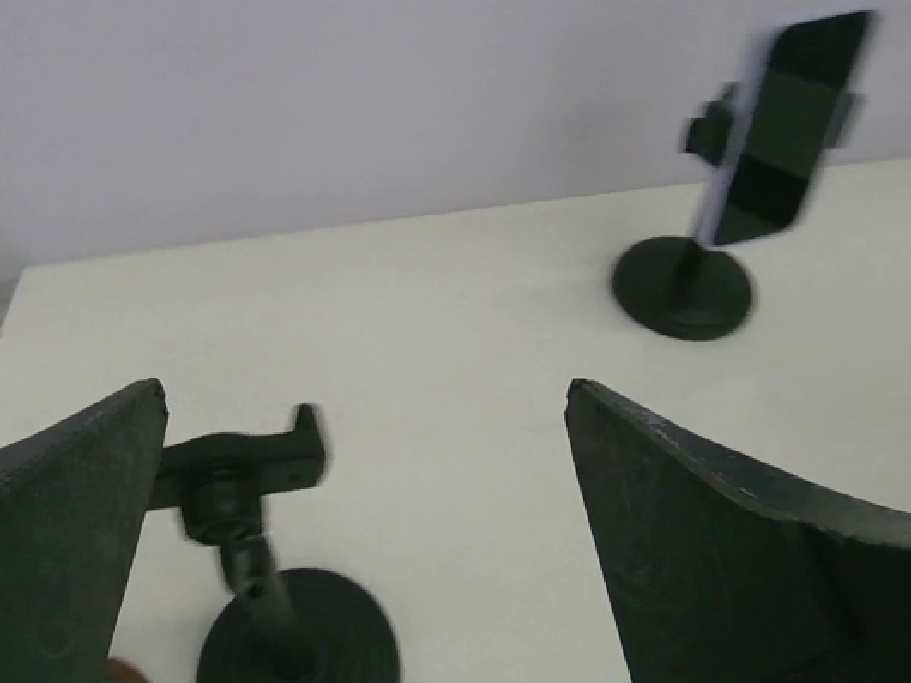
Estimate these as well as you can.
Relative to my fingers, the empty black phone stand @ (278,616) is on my left.
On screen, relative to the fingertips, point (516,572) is lower.
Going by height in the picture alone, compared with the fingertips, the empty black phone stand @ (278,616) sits lower.
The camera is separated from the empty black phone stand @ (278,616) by 29 cm.
